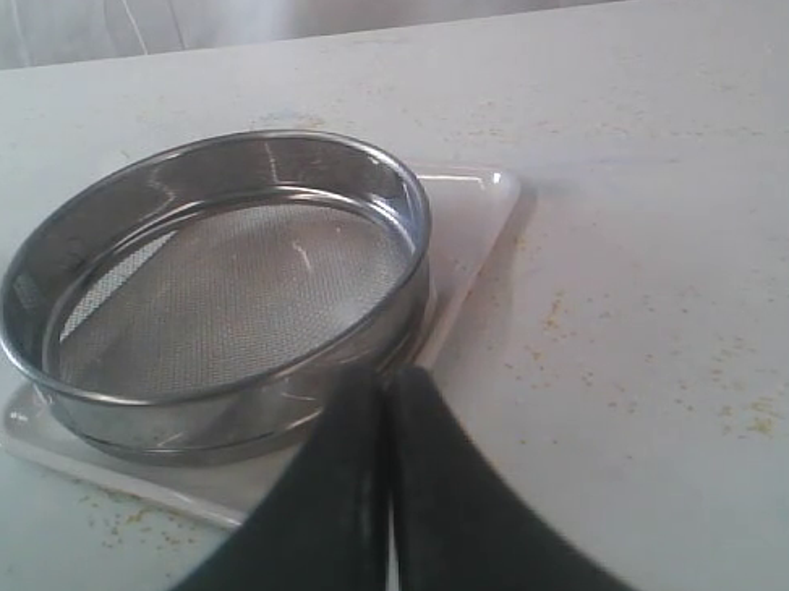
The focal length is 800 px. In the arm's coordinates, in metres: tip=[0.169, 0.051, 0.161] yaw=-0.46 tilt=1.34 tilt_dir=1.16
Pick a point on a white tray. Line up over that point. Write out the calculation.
White tray: pixel (478, 209)
Spot straight below the gripper: below the image
Gap right in the image ≈ 0.031 m
Gap up in the image ≈ 0.300 m
Image right, in the arm's axes = (cos(yaw), sin(yaw)) = (cos(-0.46), sin(-0.46)) = (0.896, -0.444)
Image up, in the arm's axes = (-sin(yaw), cos(yaw)) = (0.444, 0.896)
Move = gap right * image right + gap up * image up = 0.031 * (0.896, -0.444) + 0.300 * (0.444, 0.896) = (0.161, 0.255) m
New position = tip + move = (0.169, 0.051) + (0.161, 0.255) = (0.330, 0.306) m
Distance to move = sqrt(0.161^2 + 0.255^2) = 0.302 m
Lined up to begin with (within 0.02 m)? 0.302 >= 0.02, so no
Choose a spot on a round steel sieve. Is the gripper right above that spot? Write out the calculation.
Round steel sieve: pixel (219, 285)
Spot straight below the gripper: below the image
Gap right in the image ≈ -0.115 m
Gap up in the image ≈ 0.262 m
Image right, in the arm's axes = (cos(yaw), sin(yaw)) = (cos(-0.46), sin(-0.46)) = (0.896, -0.444)
Image up, in the arm's axes = (-sin(yaw), cos(yaw)) = (0.444, 0.896)
Move = gap right * image right + gap up * image up = -0.115 * (0.896, -0.444) + 0.262 * (0.444, 0.896) = (0.013, 0.286) m
New position = tip + move = (0.169, 0.051) + (0.013, 0.286) = (0.182, 0.337) m
Distance to move = sqrt(0.013^2 + 0.286^2) = 0.286 m
Lined up (within 0.02 m)? 0.286 >= 0.02, so no
